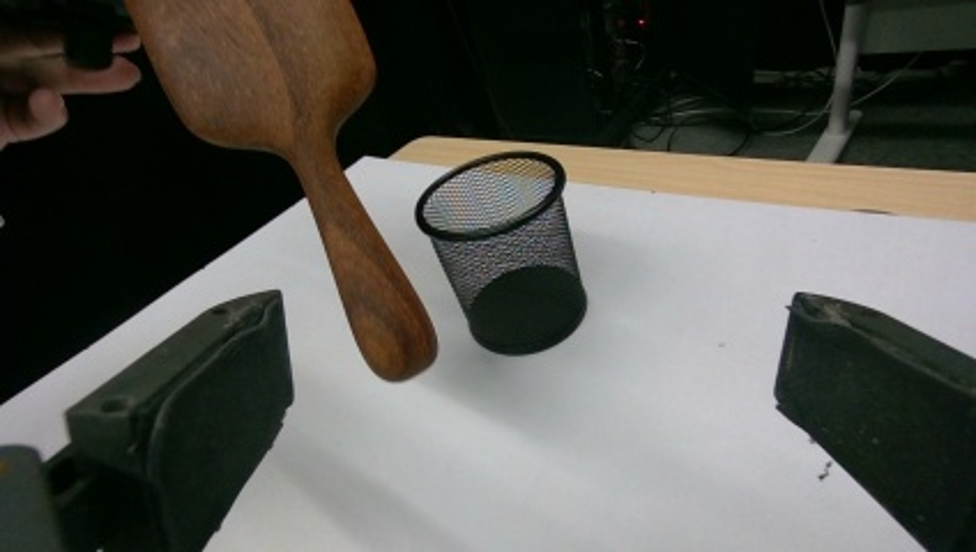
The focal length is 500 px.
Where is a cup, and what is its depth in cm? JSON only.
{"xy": [514, 189], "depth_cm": 32.4}
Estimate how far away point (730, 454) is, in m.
0.233
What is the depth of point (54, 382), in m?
0.446
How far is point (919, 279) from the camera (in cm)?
27.5
